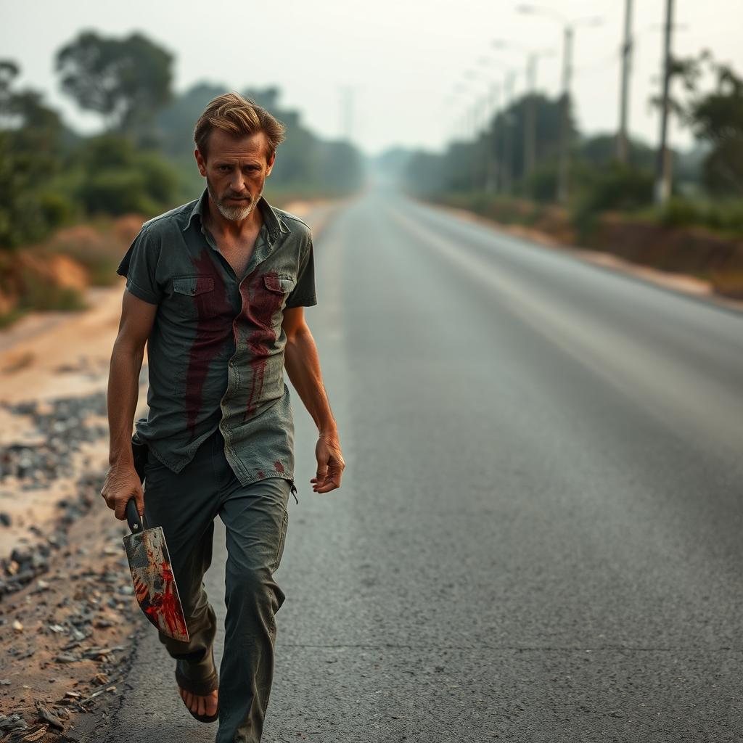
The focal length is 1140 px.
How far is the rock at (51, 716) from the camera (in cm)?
359.2
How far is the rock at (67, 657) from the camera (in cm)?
416.0
